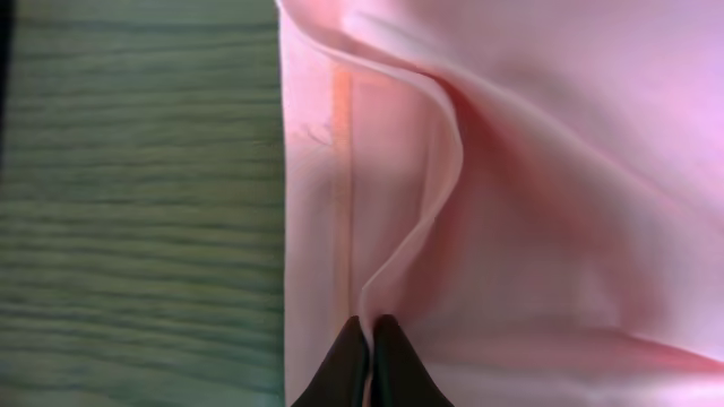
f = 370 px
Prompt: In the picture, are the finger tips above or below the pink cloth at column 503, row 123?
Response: below

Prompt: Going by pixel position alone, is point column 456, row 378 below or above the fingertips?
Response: below

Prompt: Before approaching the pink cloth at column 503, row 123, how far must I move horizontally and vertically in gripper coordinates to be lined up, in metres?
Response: right 0.036 meters; up 0.049 meters

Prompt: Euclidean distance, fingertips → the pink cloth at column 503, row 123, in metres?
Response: 0.065 meters

